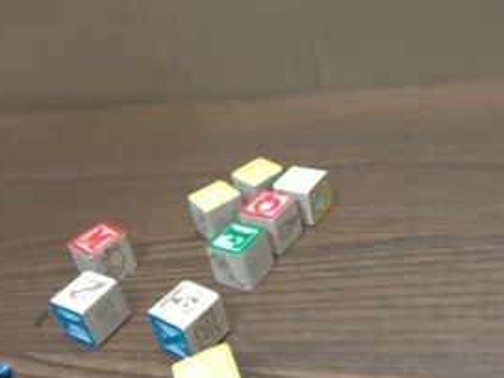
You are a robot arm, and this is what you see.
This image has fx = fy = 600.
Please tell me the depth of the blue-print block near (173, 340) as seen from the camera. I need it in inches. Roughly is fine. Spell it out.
thirteen inches
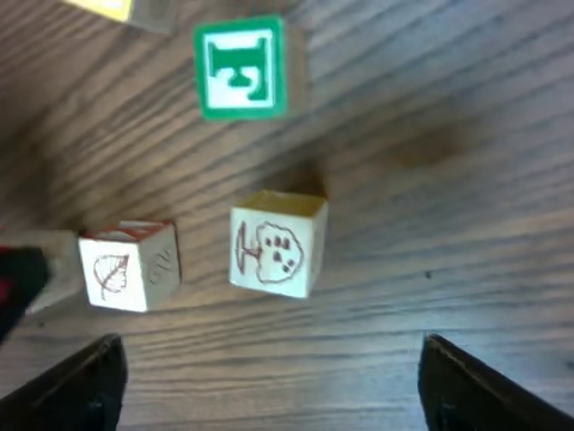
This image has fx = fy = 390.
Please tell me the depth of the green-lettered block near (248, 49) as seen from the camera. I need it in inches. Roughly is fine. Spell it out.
five inches
